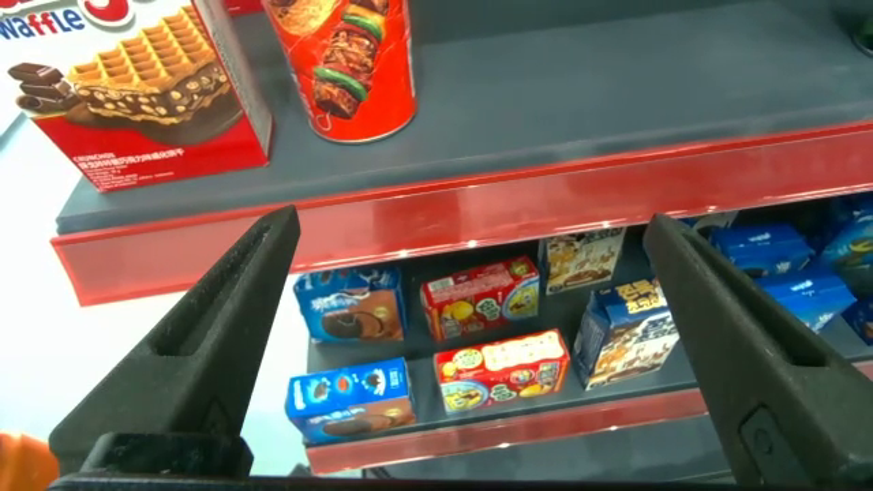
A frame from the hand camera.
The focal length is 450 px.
Input: Quick question, how long is the orange box near (x=495, y=373), in cm? Roughly is fine.
Output: That's around 15 centimeters.
Input: If you measured from the camera, would the orange box near (x=495, y=373) or the waffle box near (x=126, y=75) be closer?
Output: The waffle box, I think.
Input: How far is the waffle box near (x=126, y=75) located from the orange box near (x=495, y=373), in cm? Roughly is fine.
Output: roughly 42 centimeters
